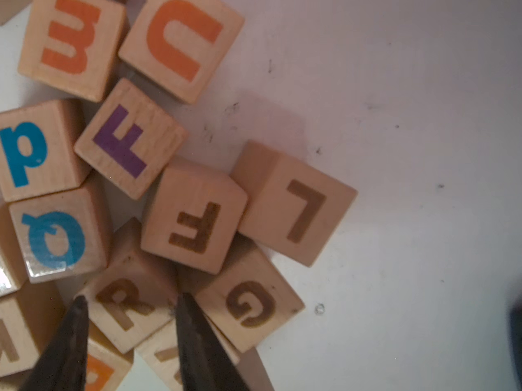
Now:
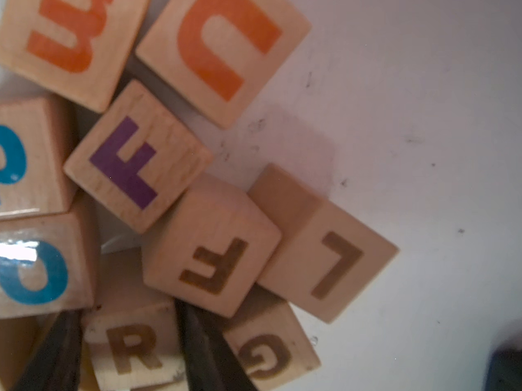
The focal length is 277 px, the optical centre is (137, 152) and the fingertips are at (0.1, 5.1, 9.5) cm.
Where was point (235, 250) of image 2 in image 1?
[211, 213]
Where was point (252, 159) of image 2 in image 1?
[233, 138]
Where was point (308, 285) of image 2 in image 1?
[283, 230]
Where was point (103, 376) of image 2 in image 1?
[112, 333]
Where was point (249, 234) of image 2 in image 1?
[220, 198]
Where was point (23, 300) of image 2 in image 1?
[50, 263]
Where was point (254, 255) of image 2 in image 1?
[227, 215]
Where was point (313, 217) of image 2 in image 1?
[275, 169]
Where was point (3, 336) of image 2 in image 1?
[35, 307]
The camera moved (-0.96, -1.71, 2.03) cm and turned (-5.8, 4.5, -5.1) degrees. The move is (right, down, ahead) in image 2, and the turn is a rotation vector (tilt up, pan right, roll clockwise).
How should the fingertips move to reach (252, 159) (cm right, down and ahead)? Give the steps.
In image 1: (233, 138)
Lens distortion: small
Corrected for the turn = (233, 138) rotated by (5.8, -4.5, 5.1) degrees = (212, 118)
Shift in y = 118 − 159 = -41 px
Pixels from centre = 118 − 152 = -34 px
Depth = (focal length × move down − pixels from centre × move ahead) / shift = (277 × (-1.71) − (-34) × 2.03) / (-41) = (-473.67 − (-69.02)) / (-41) = -404.65 / (-41) = 9.9 cm
Right of the camera = (x − centre x) × depth / focal length = (252 − 137) × 9.9 / 277 = 4.1 cm
Down from the camera = (y − centre y) × depth / focal length = (159 − 152) × 9.9 / 277 = 0.3 cm
Offset = (right, down, depth) − fingertips = (4.1, 0.3, 9.9) − (0.1, 5.1, 9.5) = (4.0, -4.8, 0.4) cm
Between the fingers? no
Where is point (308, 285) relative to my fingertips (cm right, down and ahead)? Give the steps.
In image 1: (283, 230)
Lens distortion: small
Corrected for the turn = (283, 230) rotated by (5.8, -4.5, 5.1) degrees = (247, 209)
Shift in y = 209 − 285 = -76 px
Pixels from centre = 209 − 152 = 57 px
Depth = (focal length × move down − pixels from centre × move ahead) / shift = (277 × (-1.71) − 57 × 2.03) / (-76) = (-473.67 − 115.71) / (-76) = -589.38 / (-76) = 7.8 cm
Right of the camera ≈ 4.8 cm
Down from the camera ≈ 3.5 cm
Offset = (right, down, depth) − fingertips = (4.8, 3.5, 7.8) − (0.1, 5.1, 9.5) = (4.7, -1.6, -1.7) cm
Between the fingers? no
